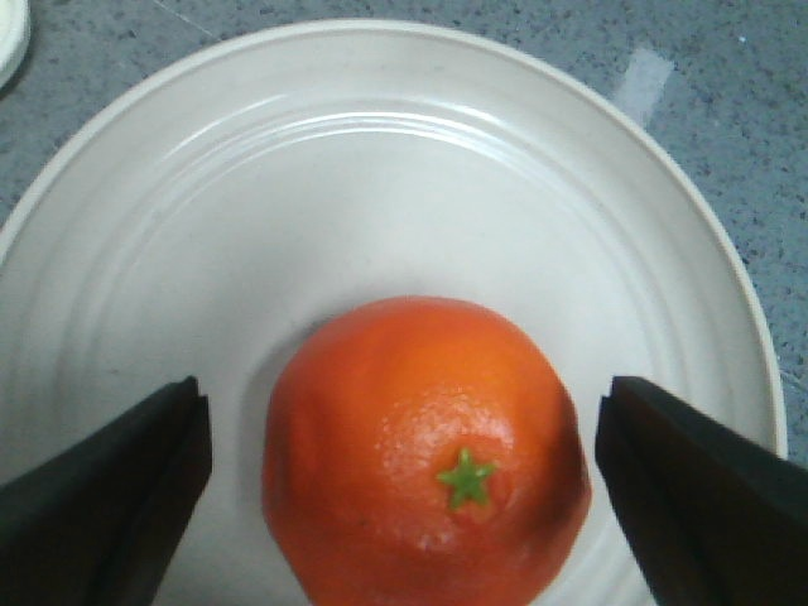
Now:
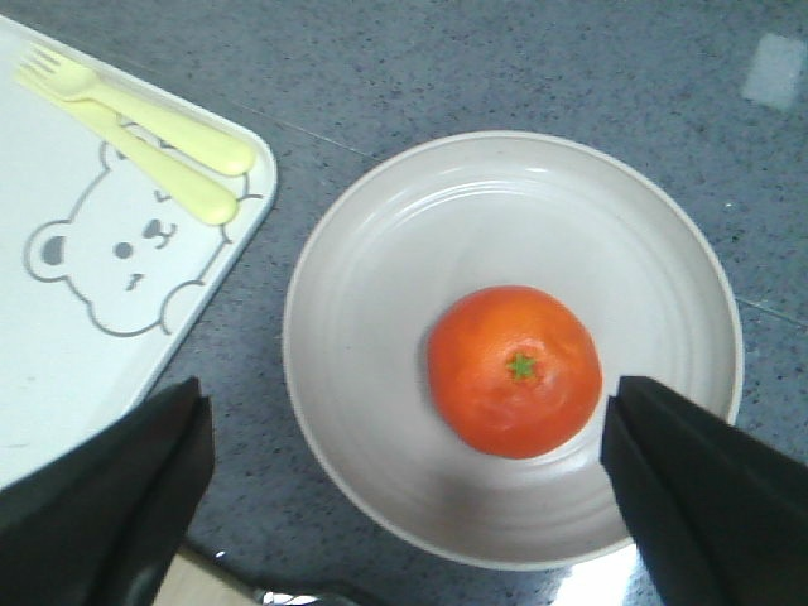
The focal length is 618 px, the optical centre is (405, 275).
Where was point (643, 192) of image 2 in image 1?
[651, 174]
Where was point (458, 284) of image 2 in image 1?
[340, 279]
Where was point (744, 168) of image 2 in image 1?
[760, 168]
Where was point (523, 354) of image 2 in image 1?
[472, 452]
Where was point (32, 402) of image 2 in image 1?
out of view
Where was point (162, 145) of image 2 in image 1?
out of view
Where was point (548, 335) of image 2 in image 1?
[519, 413]
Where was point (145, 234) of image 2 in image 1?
out of view
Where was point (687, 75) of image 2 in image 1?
[695, 25]
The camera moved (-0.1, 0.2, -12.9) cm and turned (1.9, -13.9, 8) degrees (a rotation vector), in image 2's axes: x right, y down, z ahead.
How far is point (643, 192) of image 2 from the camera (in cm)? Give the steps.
Match in image 1: (651, 174)
Lens distortion: small
With the camera's turn undone = (651, 174) rotated by (-1.9, 13.9, -8) degrees = (826, 134)
Shift in x = 826 - 643 = 183 px
Pixels from centre = 826 - 405 = 421 px
Depth = (focal length × move right - pixels from centre × move ahead) / shift = (618 × (-0.1) - 421 × (-12.9)) / 183 = (-61.8 - (-5430.9)) / 183 = 5369.1 / 183 = 29.3 cm
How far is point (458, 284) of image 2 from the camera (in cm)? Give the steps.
Match in image 1: (340, 279)
Lens distortion: small
With the camera's turn undone = (340, 279) rotated by (-1.9, 13.9, -8) degrees = (493, 298)
Shift in x = 493 - 458 = 35 px
Pixels from centre = 493 - 405 = 88 px
Depth = (focal length × move right - pixels from centre × move ahead) / shift = (618 × (-0.1) - 88 × (-12.9)) / 35 = (-61.8 - (-1135.2)) / 35 = 1073.4 / 35 = 30.7 cm
